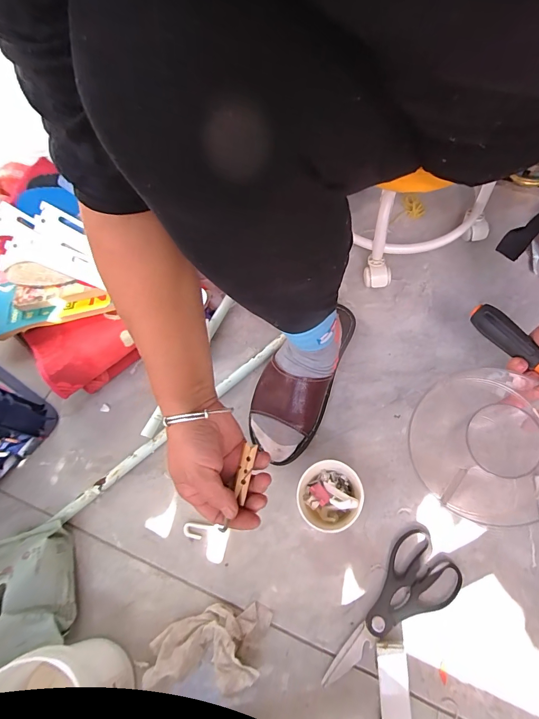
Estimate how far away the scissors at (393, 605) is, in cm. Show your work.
Edges: (415, 523), (330, 684)
True span across the view ~ 20.9 cm
Apparent span = sqrt((415 - 330)**2 + (684 - 523)**2) = 182 px
Focal length ~ 350 px
Depth = focal length * true span / apparent span = 350 * 20.9 / 182 = 40.2 cm
